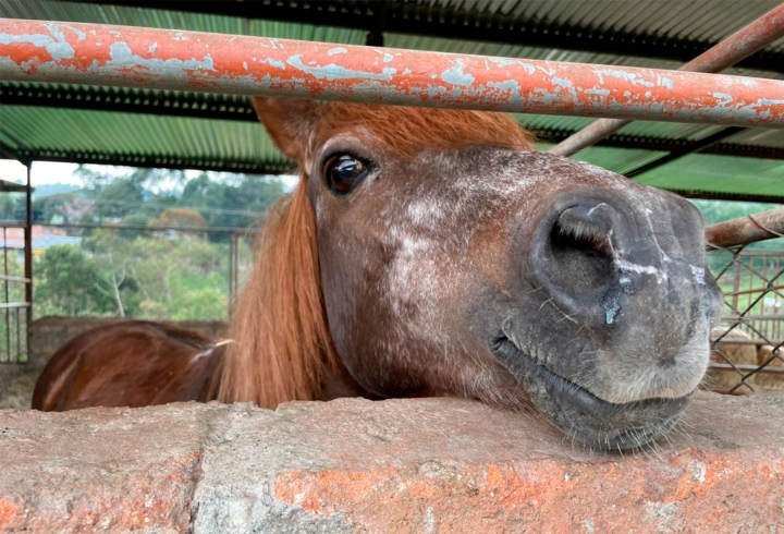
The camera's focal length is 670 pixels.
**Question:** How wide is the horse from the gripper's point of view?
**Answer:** Around 419mm

